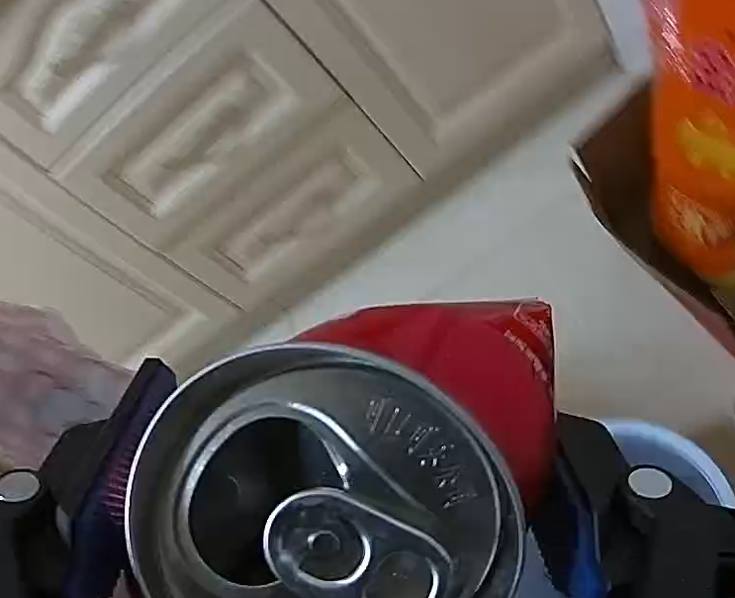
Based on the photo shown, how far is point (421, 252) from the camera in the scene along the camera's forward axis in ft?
3.489

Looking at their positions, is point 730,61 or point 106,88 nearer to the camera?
point 730,61

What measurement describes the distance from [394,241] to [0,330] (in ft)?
2.710

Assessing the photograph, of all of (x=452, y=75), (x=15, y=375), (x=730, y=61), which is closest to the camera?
(x=15, y=375)

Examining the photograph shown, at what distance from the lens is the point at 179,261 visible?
0.991 meters

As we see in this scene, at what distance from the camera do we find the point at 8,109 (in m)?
0.711

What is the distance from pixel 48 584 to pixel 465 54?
0.915 metres

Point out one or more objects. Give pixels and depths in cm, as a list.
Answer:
- can [330, 520]: 7.8 cm

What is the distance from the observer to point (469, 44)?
0.853 meters

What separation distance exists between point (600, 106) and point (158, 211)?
760mm

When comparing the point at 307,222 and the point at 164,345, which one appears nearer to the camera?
the point at 307,222

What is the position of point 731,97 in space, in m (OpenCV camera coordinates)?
(0.368, -0.186, 0.509)

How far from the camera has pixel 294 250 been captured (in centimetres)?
105.3

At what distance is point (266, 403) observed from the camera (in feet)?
0.283

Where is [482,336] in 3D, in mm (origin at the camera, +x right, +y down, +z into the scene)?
(20, 7, 106)

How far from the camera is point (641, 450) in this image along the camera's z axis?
498 millimetres

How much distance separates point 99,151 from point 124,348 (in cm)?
43.6

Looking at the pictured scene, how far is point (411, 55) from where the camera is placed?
2.755 ft
